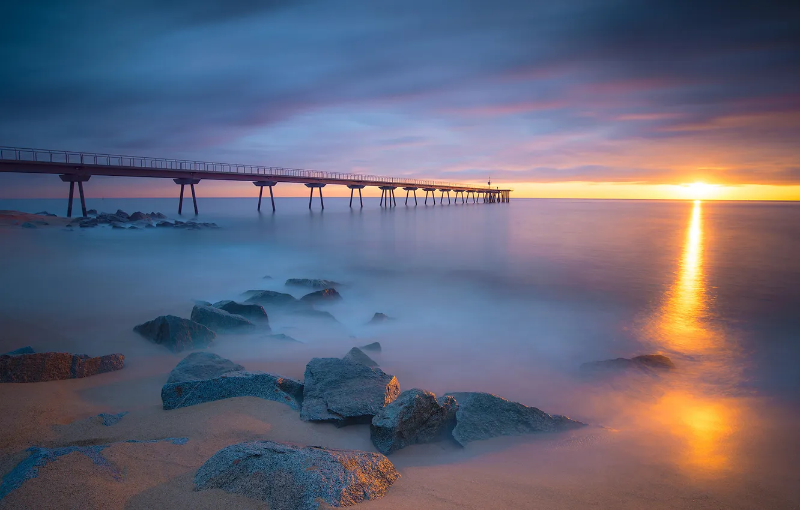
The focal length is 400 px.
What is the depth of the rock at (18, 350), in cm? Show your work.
Edges: (5, 353), (34, 350)
Real size ≈ 36.9 cm
Apparent size = √((34 - 5)² + (353 - 350)²) = 29 px
Distance from the camera = focal length × real size / apparent size = 400 × 36.9 / 29 = 509.0 cm
